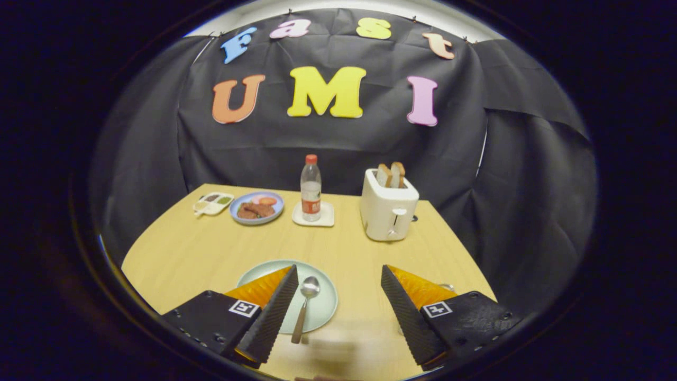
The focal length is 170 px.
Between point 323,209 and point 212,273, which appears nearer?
point 212,273

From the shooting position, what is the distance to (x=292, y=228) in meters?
0.49

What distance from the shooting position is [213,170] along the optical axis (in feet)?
2.47

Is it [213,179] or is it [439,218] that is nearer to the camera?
[439,218]

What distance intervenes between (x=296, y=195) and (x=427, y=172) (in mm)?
666

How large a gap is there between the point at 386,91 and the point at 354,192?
1.962ft

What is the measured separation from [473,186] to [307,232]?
0.95 meters

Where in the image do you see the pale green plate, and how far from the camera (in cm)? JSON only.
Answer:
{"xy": [322, 312], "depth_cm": 23.6}

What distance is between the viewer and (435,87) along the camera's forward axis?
0.60 m

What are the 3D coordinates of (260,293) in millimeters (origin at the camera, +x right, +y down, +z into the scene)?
(-57, 79, 87)

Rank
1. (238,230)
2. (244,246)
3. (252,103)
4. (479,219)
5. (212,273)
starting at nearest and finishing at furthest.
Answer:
(212,273)
(244,246)
(238,230)
(252,103)
(479,219)

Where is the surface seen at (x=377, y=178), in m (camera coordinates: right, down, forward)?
(0.105, -0.054, 0.519)

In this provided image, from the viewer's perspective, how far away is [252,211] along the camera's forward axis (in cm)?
50.7

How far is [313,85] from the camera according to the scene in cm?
62.4

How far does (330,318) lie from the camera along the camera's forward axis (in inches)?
8.51

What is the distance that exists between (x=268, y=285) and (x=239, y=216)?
46.4 centimetres

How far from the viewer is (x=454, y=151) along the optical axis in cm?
74.5

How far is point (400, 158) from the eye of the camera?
2.585 feet
